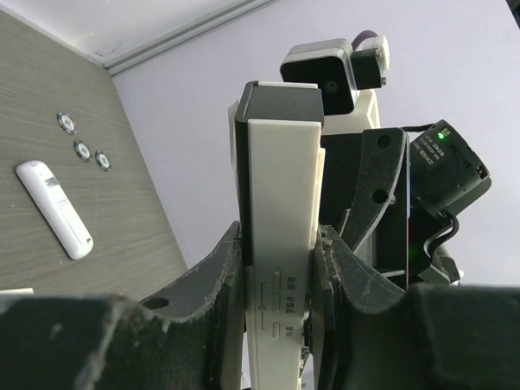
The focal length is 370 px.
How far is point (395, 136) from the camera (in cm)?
19.9
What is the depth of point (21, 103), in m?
0.538
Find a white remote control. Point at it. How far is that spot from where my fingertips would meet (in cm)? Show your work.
Where the fingertips would meet: pixel (283, 229), depth ~ 14.9 cm
White remote control: pixel (38, 178), depth ~ 48.1 cm
Ahead = object depth - fingertip depth = 48.1 - 14.9 = 33.2 cm
Right of the fingertips ~ -32.6 cm
Down from the fingertips ~ -2.4 cm
Straight-line distance = sqrt(ahead**2 + right**2 + down**2) = sqrt(33.2**2 + (-32.6)**2 + (-2.4)**2) = 46.6 cm
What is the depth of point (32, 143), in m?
0.525
